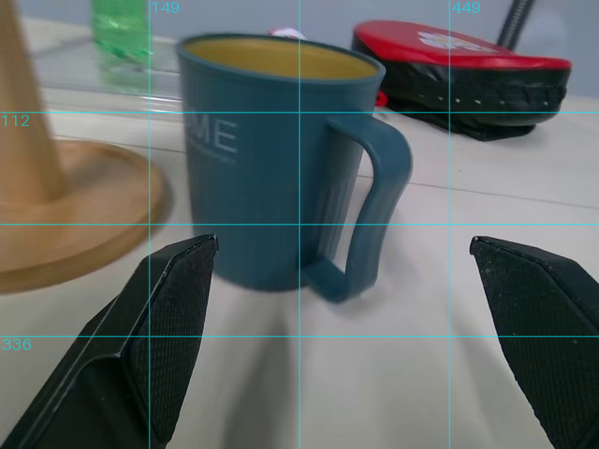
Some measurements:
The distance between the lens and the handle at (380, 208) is 12.9 centimeters.
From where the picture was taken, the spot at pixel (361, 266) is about 14.0 centimeters away.
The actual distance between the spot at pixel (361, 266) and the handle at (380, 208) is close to 2.5 centimeters.
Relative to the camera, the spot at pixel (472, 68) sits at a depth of 34.5 centimeters.
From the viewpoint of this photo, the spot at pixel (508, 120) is 36.8 centimeters away.
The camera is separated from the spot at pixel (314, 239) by 15.8 centimeters.
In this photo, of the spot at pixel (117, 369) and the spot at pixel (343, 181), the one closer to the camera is the spot at pixel (117, 369).
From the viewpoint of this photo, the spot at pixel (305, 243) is 15.7 centimeters away.
